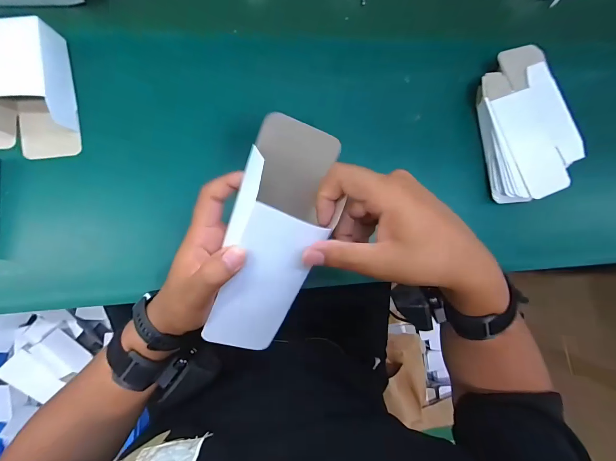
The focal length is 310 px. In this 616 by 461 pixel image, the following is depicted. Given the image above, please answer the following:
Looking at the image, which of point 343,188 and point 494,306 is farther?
point 494,306

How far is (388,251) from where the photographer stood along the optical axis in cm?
21.8

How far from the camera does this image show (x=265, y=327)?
27.7 cm

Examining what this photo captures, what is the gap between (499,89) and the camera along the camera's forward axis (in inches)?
16.36

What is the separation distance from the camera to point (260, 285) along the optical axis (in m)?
0.249

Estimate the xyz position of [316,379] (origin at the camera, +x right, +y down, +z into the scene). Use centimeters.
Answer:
(1.1, 19.7, 40.4)

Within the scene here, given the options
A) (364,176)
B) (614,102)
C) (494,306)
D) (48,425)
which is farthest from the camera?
(614,102)

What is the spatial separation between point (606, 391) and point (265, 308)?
36.02 inches

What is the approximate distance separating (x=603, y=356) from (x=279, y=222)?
2.965 ft

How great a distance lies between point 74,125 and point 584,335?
109.7cm

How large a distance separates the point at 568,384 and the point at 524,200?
2.395 ft

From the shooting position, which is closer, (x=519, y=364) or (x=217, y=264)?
(x=217, y=264)

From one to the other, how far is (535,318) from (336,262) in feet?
3.134

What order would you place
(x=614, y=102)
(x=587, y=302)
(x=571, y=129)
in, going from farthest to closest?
(x=587, y=302) → (x=614, y=102) → (x=571, y=129)

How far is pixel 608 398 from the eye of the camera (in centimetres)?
71.6

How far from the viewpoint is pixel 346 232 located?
0.254 meters

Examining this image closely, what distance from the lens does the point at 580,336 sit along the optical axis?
2.488ft

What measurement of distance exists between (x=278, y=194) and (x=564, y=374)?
3.328 ft

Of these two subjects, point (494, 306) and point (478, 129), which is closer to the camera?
point (494, 306)

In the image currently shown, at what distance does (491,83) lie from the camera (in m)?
0.415

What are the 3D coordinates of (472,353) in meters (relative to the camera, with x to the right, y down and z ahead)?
(0.181, 0.135, 0.336)

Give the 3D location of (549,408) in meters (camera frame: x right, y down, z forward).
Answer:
(0.230, 0.170, 0.292)

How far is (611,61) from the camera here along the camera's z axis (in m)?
0.654
